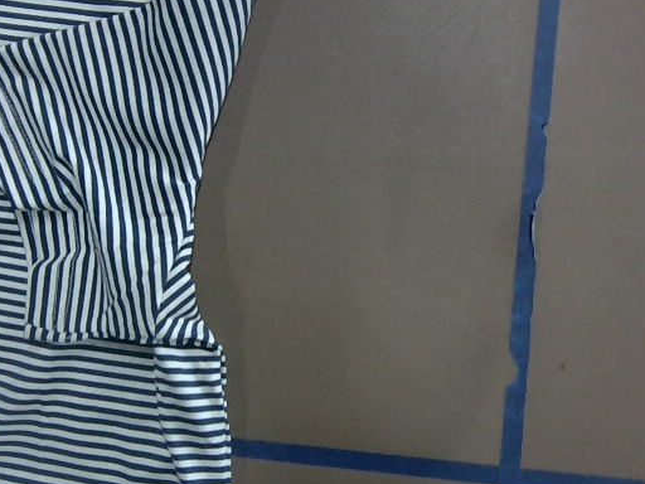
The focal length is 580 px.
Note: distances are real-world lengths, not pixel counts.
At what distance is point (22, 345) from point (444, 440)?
0.730ft

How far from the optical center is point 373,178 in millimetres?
298

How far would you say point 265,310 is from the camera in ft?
0.985

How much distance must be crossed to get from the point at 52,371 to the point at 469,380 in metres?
0.213

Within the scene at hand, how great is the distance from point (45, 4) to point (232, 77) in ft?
0.359

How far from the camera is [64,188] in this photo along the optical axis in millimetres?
299

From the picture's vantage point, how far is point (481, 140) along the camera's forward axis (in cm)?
29.5

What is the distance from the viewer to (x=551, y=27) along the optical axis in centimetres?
29.5

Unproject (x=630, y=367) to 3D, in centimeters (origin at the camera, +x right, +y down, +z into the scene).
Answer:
(15.1, 6.1, 28.7)

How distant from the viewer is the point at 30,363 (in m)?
0.298

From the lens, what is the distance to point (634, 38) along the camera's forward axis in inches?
11.51

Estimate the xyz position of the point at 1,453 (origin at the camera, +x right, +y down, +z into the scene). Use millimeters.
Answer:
(-167, 110, 298)

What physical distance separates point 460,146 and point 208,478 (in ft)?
0.685

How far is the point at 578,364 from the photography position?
0.945 feet

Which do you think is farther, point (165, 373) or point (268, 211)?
point (268, 211)

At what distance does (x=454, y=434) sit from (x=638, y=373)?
0.309 ft

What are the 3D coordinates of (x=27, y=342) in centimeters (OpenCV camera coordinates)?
(-15.4, 5.2, 30.0)

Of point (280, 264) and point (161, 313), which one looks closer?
point (161, 313)

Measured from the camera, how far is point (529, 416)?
289 mm

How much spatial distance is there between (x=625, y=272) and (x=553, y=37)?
122 mm
